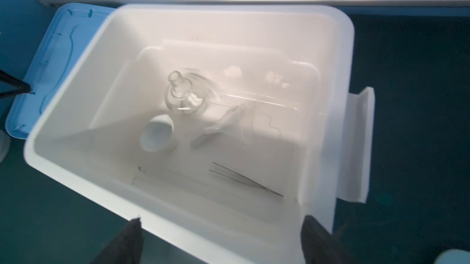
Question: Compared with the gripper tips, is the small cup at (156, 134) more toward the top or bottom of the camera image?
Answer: Top

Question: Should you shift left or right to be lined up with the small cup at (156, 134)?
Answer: left

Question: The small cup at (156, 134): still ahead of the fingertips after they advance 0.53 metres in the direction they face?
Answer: No

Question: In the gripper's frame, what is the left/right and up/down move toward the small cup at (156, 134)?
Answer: Left 0.096 metres / down 0.094 metres

